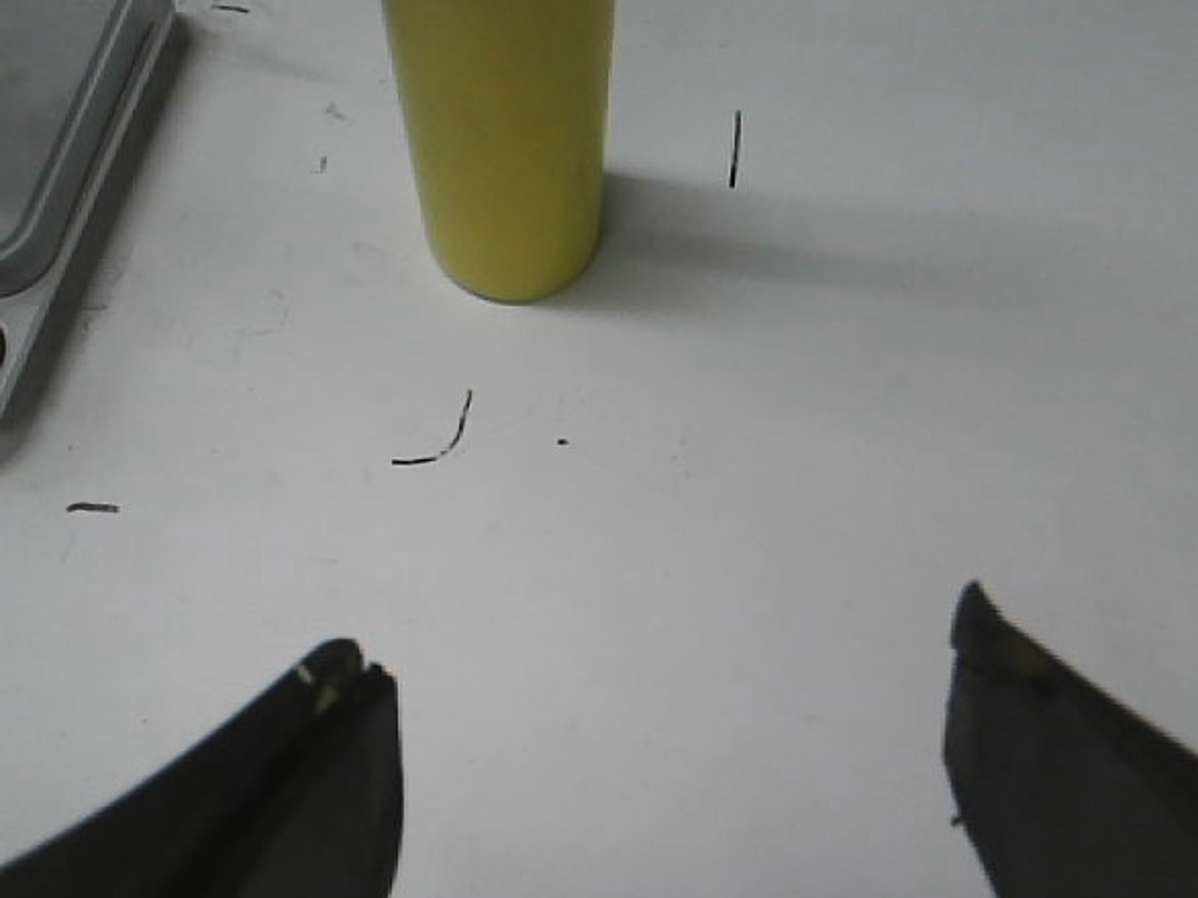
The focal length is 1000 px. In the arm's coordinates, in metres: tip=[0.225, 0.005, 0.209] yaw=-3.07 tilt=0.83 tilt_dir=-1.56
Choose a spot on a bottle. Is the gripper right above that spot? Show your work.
Bottle: pixel (501, 45)
Where the gripper would land: (625, 848)
Offset right in the image: about -0.035 m
Offset up in the image: about 0.176 m
Image right, in the arm's axes = (cos(yaw), sin(yaw)) = (cos(-3.07), sin(-3.07)) = (-0.997, -0.072)
Image up, in the arm's axes = (-sin(yaw), cos(yaw)) = (0.072, -0.997)
Move = offset right * image right + offset up * image up = -0.035 * (-0.997, -0.072) + 0.176 * (0.072, -0.997) = (0.048, -0.173) m
New position = tip + move = (0.225, 0.005) + (0.048, -0.173) = (0.273, -0.168) m
Length of the move = sqrt(0.048^2 + (-0.173)^2) = 0.180 m
Lined up (within 0.02 m)? 0.180 >= 0.02, so no
